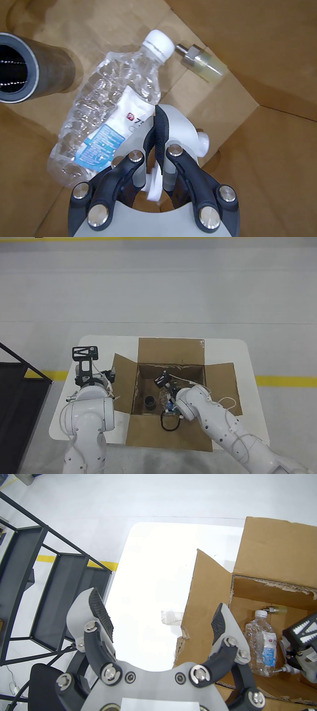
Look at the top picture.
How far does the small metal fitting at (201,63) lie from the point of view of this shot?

16.5 cm

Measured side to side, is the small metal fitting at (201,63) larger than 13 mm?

yes

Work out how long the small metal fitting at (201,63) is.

6.2 cm

